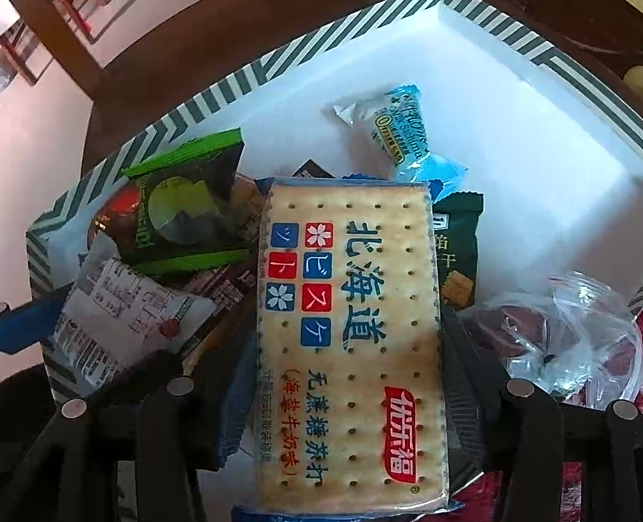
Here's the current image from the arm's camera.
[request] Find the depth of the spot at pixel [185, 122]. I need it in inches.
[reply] 7.8 in.
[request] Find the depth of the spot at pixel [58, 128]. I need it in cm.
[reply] 98.5 cm.
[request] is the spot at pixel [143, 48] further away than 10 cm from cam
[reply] Yep.
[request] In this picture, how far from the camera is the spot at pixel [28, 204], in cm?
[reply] 90.6 cm.
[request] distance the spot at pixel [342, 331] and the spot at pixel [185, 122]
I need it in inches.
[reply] 6.3 in.
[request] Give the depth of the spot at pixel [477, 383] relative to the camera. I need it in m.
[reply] 0.079 m.
